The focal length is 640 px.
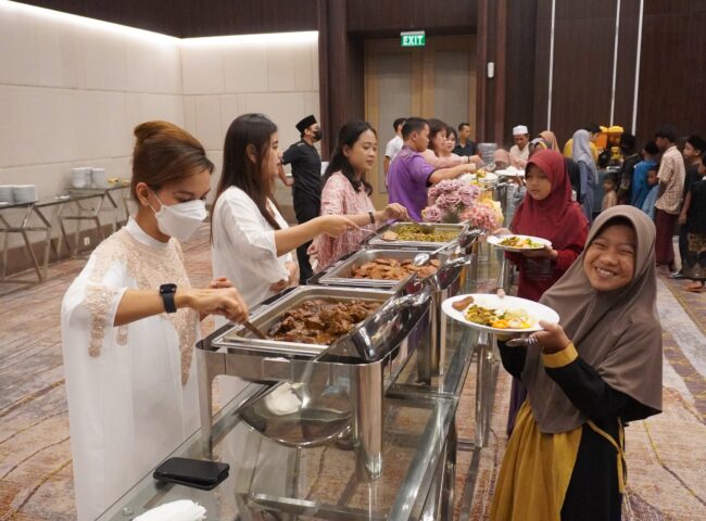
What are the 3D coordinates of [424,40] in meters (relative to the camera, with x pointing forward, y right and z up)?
(8.06, 0.89, 2.75)

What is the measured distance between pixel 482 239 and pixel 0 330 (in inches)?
136

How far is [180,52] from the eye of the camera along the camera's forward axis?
886cm

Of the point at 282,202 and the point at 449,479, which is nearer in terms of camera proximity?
the point at 449,479

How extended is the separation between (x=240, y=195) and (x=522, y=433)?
104 centimetres

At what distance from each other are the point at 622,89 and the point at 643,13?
0.90 m

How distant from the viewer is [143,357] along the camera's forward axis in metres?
1.47

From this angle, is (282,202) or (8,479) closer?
(8,479)

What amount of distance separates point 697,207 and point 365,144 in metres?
3.74

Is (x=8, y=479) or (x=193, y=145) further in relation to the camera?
(x=8, y=479)

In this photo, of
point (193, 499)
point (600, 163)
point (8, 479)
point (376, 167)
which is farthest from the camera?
point (376, 167)

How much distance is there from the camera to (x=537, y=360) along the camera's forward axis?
160 cm

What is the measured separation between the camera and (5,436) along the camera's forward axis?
295cm

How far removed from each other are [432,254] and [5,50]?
5530 millimetres

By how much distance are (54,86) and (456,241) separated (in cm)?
567

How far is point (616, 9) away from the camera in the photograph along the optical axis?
783 centimetres

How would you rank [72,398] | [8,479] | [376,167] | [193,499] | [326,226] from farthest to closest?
[376,167], [8,479], [326,226], [72,398], [193,499]

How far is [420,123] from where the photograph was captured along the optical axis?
3.71 m

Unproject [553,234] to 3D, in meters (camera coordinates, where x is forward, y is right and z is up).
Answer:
(2.65, 0.82, 0.10)

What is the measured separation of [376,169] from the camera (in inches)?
354

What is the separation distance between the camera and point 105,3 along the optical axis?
7.20m

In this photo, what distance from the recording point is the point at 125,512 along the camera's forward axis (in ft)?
3.32

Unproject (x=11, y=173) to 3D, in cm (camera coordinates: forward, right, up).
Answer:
(603, -320, 82)
